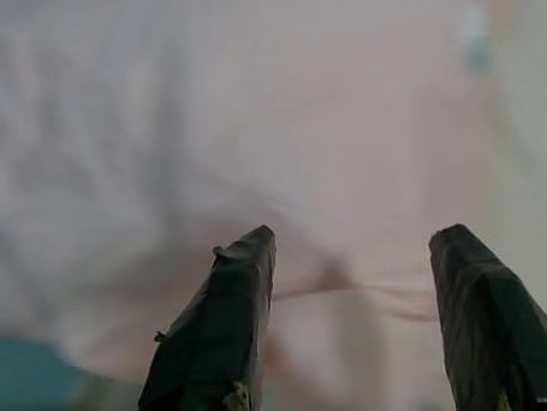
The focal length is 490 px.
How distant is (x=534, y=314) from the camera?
73 millimetres

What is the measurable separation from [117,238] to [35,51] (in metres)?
0.105

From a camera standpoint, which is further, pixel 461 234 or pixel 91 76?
pixel 91 76

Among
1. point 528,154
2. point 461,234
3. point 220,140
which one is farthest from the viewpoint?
point 528,154

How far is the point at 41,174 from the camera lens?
0.251 meters

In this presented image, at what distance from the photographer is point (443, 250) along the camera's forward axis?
0.329 feet

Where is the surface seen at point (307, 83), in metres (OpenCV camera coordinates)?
(0.015, -0.053, 0.209)

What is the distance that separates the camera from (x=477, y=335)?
7.8 cm

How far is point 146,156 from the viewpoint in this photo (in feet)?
0.738

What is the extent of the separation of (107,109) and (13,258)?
101 mm

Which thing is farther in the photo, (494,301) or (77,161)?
(77,161)

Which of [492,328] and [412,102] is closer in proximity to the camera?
[492,328]

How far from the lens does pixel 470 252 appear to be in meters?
0.089

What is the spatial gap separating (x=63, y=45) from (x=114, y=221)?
0.093m

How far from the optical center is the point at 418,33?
23.2cm

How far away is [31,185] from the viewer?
25.4cm

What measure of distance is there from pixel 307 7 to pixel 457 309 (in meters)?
0.172

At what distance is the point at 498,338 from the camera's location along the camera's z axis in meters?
0.070

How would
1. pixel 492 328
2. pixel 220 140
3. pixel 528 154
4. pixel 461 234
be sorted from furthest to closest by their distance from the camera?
pixel 528 154, pixel 220 140, pixel 461 234, pixel 492 328

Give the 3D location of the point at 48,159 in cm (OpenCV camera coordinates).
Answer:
(-11.1, -2.3, 24.8)

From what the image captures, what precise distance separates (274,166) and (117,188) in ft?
0.269

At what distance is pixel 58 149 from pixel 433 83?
7.41 inches

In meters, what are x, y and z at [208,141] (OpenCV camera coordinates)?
(-0.027, -0.028, 0.210)
